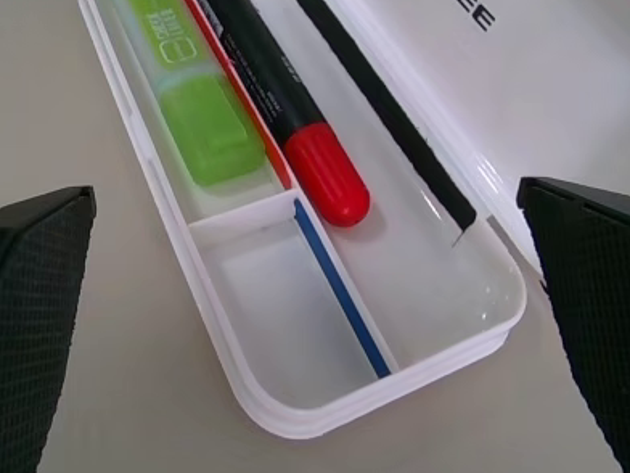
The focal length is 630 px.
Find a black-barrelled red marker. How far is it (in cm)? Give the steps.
Pixel: (274, 90)
Edges: (255, 107), (300, 79)
Apparent size = sqrt((300 - 255)^2 + (107 - 79)^2) = 53 px
Physical size ≈ 1.9 cm
Depth = focal length * physical size / apparent size = 630 * 1.9 / 53 = 22.6 cm
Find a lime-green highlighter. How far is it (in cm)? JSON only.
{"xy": [177, 69], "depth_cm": 23.7}
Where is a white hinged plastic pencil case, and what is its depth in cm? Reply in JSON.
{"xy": [341, 396], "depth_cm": 17.7}
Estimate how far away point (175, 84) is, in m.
0.23
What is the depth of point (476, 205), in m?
0.21
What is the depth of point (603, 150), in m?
0.16
